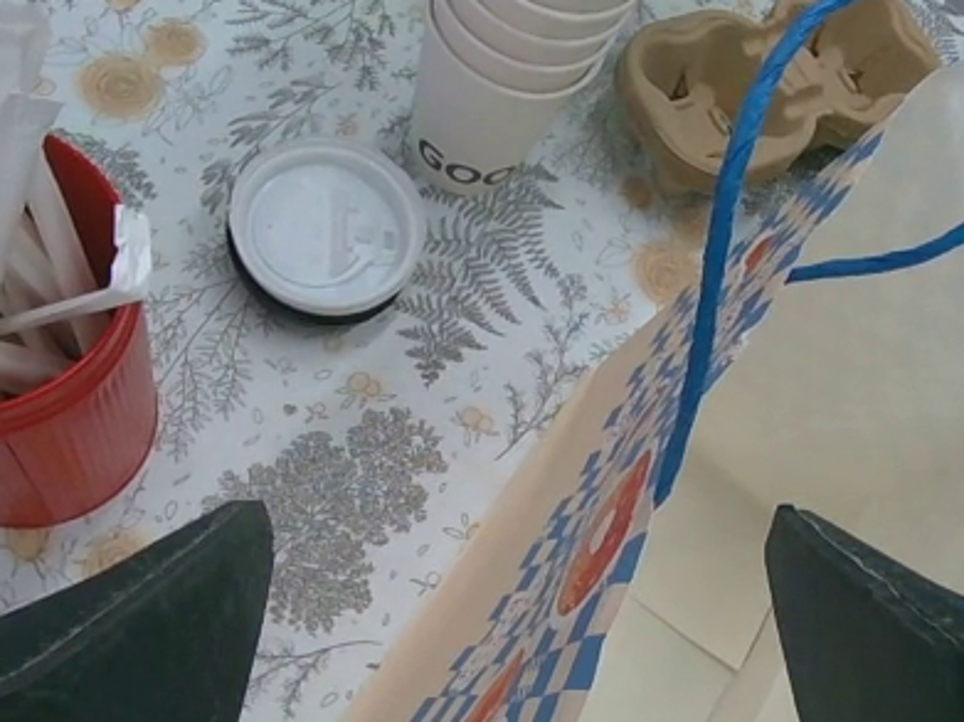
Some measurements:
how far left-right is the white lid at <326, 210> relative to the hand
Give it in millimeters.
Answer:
That's 100 millimeters left.
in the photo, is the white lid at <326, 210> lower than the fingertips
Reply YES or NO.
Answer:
NO.
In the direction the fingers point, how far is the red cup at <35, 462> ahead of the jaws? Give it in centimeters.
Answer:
About 12.0 centimeters along the axis.
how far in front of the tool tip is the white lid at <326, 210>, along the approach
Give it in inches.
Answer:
About 11.8 inches, forward only.
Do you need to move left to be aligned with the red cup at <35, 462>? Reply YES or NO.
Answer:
YES
